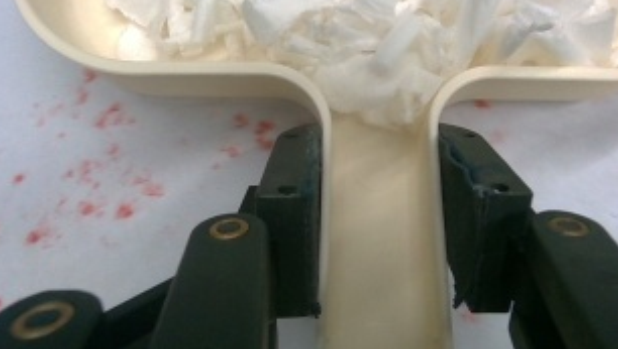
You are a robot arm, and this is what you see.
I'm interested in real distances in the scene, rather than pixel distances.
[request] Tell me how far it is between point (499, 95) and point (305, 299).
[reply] A string stretched from point (499, 95) to point (305, 299) would measure 6.8 cm.
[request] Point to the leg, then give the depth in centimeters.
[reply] I can't see the leg here.
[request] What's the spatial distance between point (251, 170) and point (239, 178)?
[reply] Taking depth into account, point (251, 170) and point (239, 178) are 0.4 cm apart.
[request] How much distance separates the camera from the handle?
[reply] The z-distance from the camera to the handle is 9.7 cm.
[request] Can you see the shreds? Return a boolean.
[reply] True
